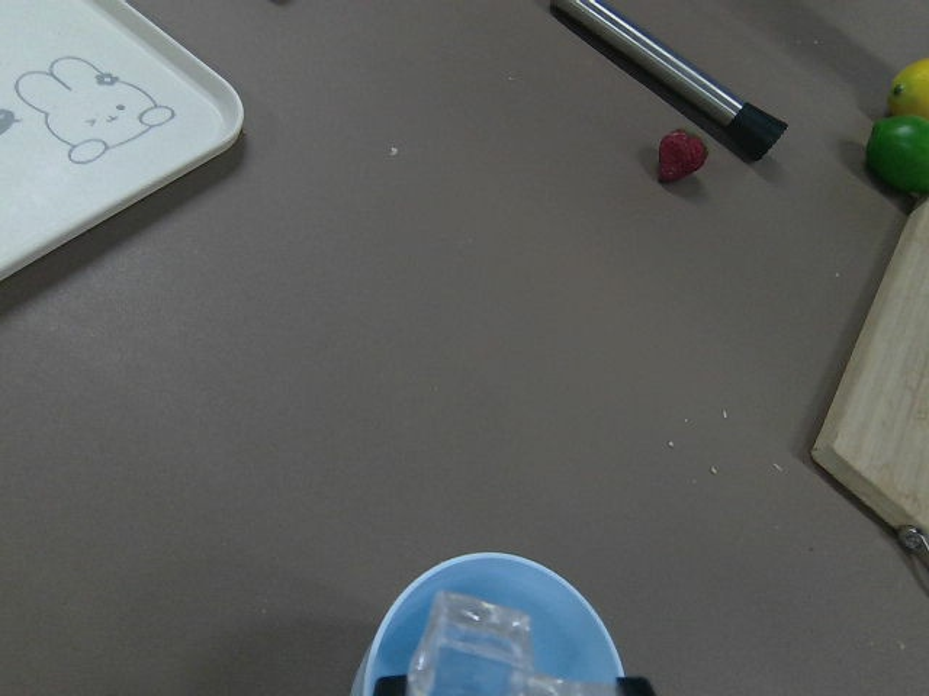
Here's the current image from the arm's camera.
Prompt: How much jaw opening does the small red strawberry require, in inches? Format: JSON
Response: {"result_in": 1.2}

